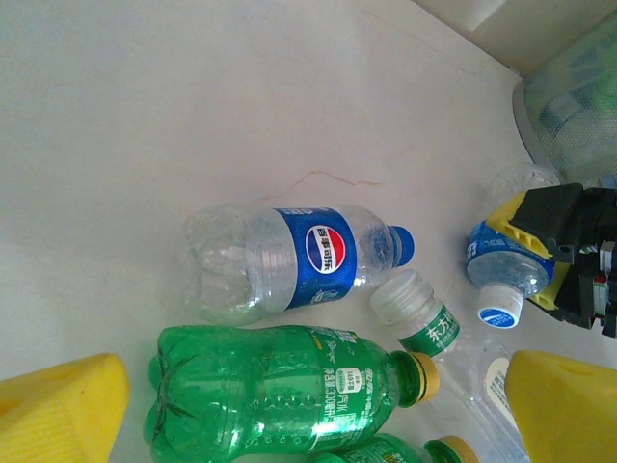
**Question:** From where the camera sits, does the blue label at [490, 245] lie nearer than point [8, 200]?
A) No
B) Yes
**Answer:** A)

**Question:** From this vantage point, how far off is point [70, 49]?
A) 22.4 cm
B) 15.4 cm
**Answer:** A)

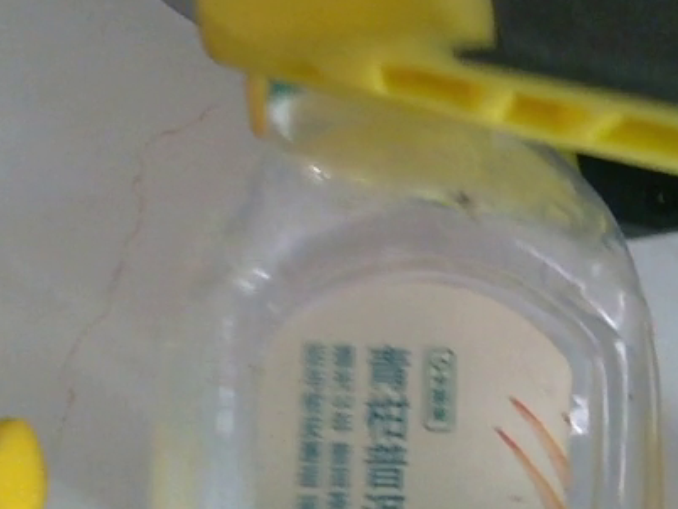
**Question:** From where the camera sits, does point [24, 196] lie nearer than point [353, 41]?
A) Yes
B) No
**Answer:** B)

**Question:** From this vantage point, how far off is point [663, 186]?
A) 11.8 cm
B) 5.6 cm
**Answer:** A)

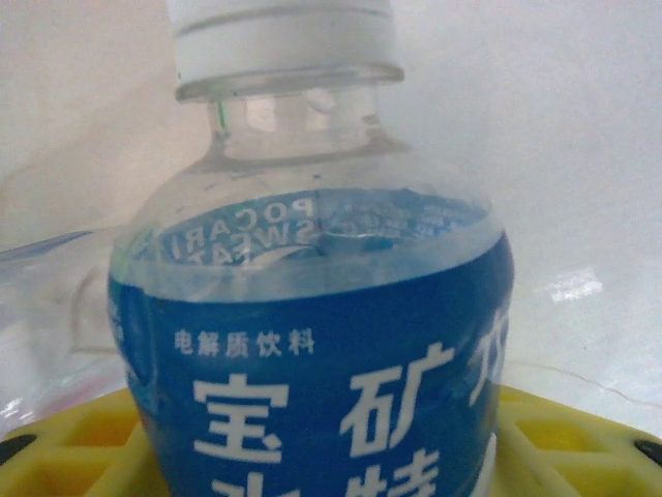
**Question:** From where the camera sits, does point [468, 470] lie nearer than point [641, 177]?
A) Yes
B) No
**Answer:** A)

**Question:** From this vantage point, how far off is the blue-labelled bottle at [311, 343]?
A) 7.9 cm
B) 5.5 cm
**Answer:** B)

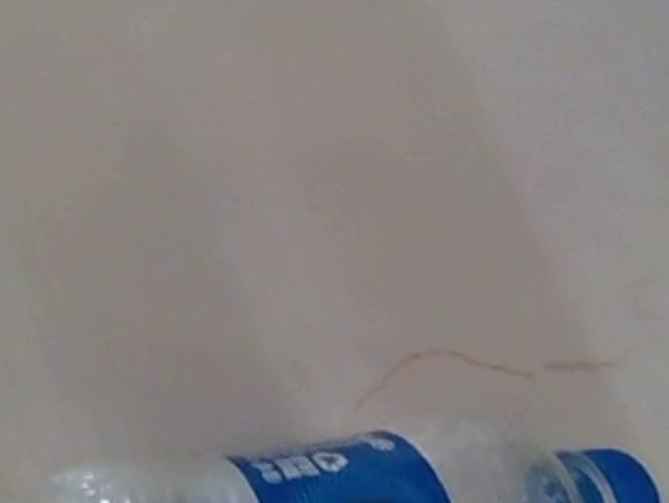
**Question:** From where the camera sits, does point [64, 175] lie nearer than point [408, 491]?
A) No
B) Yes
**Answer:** A)

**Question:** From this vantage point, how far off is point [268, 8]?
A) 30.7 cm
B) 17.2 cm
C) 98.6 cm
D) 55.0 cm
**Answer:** A)

